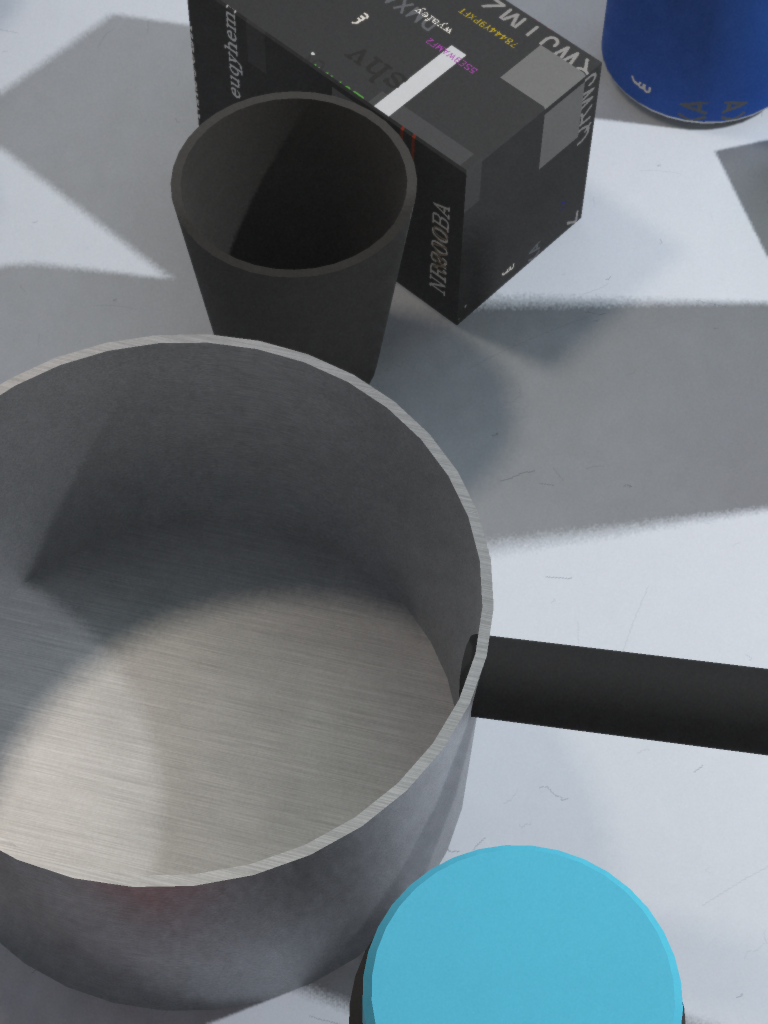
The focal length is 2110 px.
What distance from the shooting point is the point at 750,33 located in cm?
74.0

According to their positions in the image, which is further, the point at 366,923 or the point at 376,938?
the point at 366,923

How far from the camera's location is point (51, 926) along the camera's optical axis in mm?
555

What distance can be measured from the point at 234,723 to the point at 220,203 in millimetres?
169

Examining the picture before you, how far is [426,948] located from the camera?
0.47 metres

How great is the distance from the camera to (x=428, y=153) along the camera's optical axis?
2.202ft

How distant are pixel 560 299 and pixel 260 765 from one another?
0.679 ft

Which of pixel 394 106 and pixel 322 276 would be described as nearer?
pixel 322 276

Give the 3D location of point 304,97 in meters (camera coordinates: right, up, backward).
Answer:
(-0.025, 0.131, -0.666)

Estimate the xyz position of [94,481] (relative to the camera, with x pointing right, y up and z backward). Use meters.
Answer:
(-0.089, 0.009, -0.650)

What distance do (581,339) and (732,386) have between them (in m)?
0.05

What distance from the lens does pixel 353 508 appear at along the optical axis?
25.48 inches

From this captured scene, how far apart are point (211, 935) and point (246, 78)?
1.025ft

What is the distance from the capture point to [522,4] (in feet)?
2.67

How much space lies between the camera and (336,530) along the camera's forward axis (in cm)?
66.3

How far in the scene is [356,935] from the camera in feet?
1.93

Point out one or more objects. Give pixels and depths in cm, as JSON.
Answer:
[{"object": "box", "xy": [449, 104], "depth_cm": 67.8}]

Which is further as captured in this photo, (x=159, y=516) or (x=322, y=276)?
(x=159, y=516)
